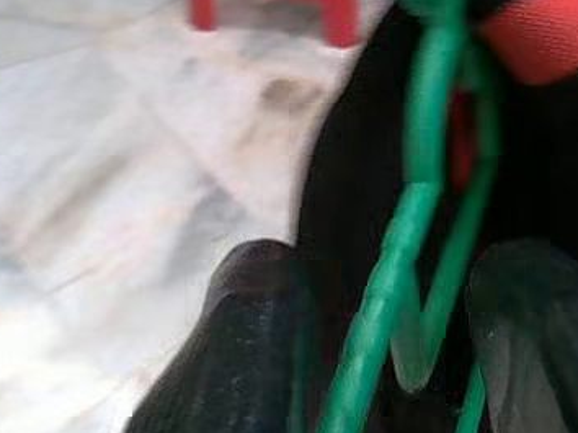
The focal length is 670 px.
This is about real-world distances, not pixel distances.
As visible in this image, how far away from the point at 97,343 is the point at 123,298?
0.075 meters

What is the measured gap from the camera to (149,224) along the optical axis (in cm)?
105.0

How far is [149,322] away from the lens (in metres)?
0.957

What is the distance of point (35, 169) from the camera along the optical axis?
1.119 metres

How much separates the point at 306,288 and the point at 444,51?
4.6 cm

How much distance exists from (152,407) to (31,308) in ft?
3.240

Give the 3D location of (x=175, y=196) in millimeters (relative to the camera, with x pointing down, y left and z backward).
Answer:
(-31, 179, -1076)

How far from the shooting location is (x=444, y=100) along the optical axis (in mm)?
104

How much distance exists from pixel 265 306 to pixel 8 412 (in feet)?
3.067

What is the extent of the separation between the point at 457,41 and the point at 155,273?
0.932 m

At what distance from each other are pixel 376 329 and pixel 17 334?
961mm

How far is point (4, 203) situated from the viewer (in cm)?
108.4

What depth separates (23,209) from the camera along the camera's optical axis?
1074mm

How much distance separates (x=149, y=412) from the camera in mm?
64

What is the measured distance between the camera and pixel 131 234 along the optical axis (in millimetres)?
1040

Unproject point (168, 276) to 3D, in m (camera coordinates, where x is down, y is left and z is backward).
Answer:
(0.090, 0.176, -0.998)

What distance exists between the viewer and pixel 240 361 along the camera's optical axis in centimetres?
6.4

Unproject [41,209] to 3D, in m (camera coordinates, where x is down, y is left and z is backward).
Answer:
(-0.010, 0.386, -1.073)
